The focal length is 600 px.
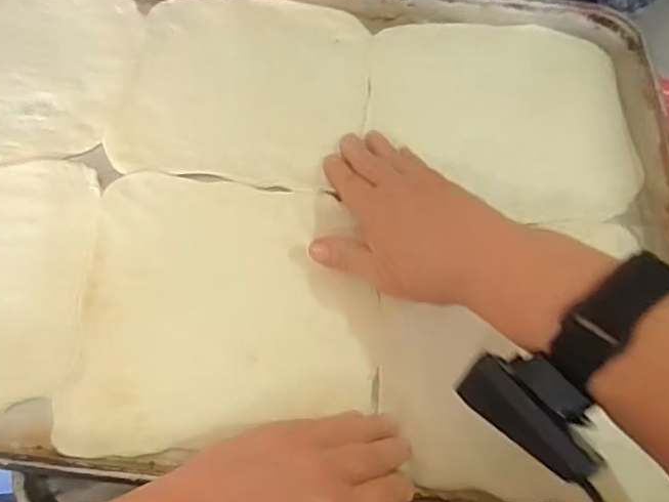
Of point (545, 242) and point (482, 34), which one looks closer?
point (545, 242)

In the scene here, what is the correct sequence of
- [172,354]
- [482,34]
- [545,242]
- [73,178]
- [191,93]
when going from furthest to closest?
[482,34] > [191,93] > [73,178] > [172,354] > [545,242]

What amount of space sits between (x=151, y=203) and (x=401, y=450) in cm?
22.7

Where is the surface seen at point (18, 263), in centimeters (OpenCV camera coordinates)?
(-21.1, 0.8, 37.2)

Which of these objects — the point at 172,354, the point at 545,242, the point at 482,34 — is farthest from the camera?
the point at 482,34

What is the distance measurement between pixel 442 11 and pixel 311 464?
398mm

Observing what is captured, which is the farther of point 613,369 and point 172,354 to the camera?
point 172,354

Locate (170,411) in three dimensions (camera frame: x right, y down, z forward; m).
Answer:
(-0.099, 0.096, 0.349)

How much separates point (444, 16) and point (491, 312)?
0.305m

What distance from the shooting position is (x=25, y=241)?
379 mm

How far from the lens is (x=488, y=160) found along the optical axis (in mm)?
479

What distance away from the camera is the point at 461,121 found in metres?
0.488

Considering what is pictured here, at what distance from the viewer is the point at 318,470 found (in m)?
0.288

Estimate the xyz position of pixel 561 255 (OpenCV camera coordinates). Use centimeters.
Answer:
(10.7, 0.2, 32.2)

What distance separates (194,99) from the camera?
45.8 cm

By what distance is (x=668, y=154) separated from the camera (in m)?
0.481

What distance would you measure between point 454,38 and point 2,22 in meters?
0.371

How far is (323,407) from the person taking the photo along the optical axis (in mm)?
373

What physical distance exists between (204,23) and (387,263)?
0.271m

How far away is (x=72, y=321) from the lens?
14.28 inches

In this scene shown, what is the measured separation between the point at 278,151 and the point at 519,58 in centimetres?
21.6

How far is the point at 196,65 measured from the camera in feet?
1.546

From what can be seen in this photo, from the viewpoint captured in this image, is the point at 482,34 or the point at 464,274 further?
the point at 482,34
